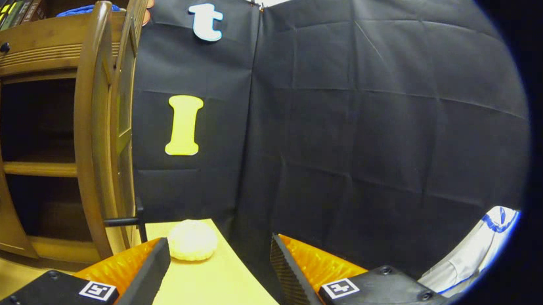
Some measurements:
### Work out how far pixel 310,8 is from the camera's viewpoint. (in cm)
88.4cm

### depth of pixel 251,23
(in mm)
1098mm

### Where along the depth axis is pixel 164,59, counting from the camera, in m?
0.832m

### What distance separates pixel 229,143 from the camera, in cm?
118.5cm

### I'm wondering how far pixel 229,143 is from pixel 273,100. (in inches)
14.7in

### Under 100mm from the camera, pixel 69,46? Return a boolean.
false

